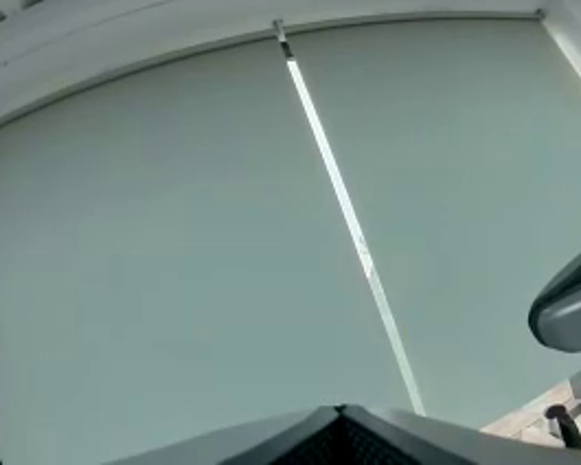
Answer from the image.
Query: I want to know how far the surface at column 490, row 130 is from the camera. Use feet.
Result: approx. 4.6 feet
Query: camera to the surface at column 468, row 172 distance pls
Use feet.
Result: approx. 4.3 feet
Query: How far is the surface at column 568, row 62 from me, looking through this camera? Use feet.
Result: approx. 5.2 feet
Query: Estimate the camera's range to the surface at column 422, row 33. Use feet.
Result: approx. 5.1 feet
